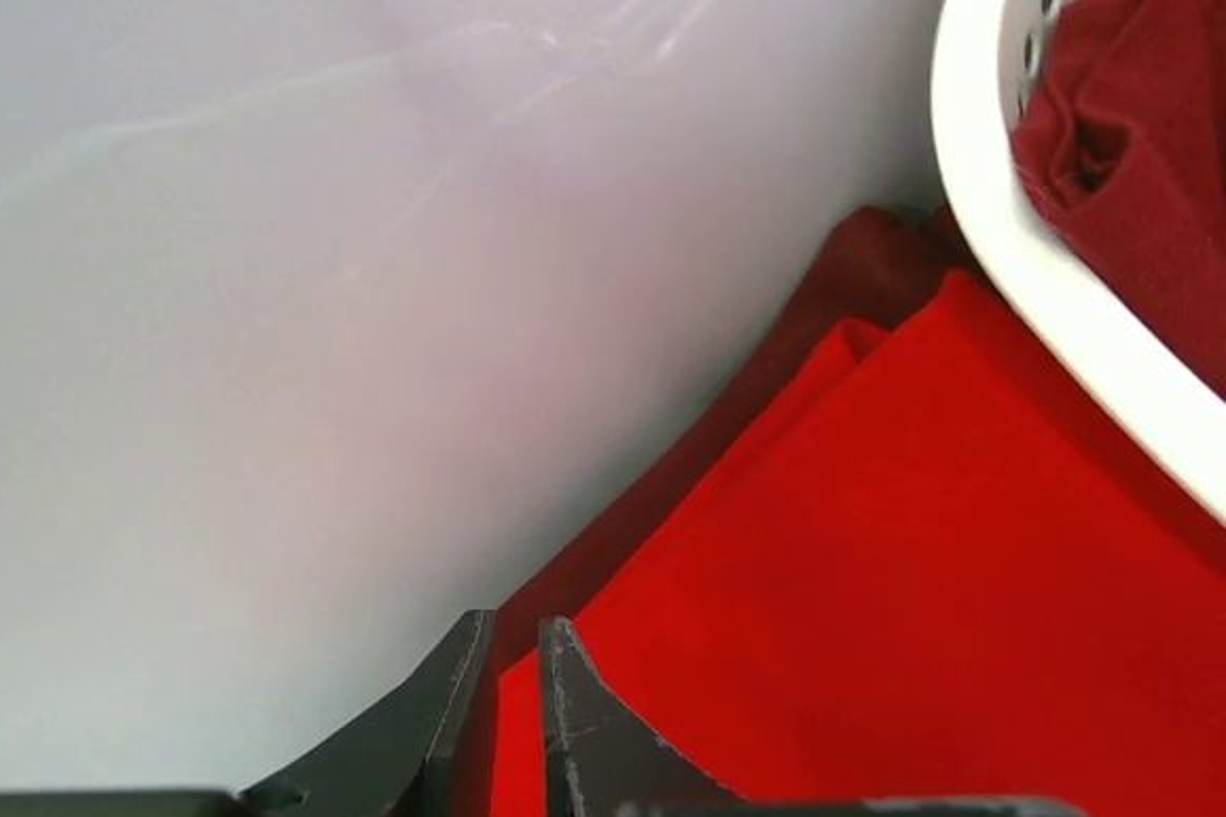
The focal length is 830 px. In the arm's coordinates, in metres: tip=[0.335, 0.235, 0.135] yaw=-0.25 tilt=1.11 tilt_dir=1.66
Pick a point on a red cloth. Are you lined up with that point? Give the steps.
Red cloth: at (1121, 132)
Going straight down, the gripper lands at: (697, 634)
Offset right in the image: about 0.100 m
Offset up in the image: about 0.086 m
Image right, in the arm's axes = (cos(yaw), sin(yaw)) = (cos(-0.25), sin(-0.25)) = (0.969, -0.247)
Image up, in the arm's axes = (-sin(yaw), cos(yaw)) = (0.247, 0.969)
Move = offset right * image right + offset up * image up = 0.100 * (0.969, -0.247) + 0.086 * (0.247, 0.969) = (0.118, 0.059) m
New position = tip + move = (0.335, 0.235) + (0.118, 0.059) = (0.453, 0.294) m
Distance to move = sqrt(0.118^2 + 0.059^2) = 0.132 m
Lined up (within 0.02 m)? 0.132 >= 0.02, so no
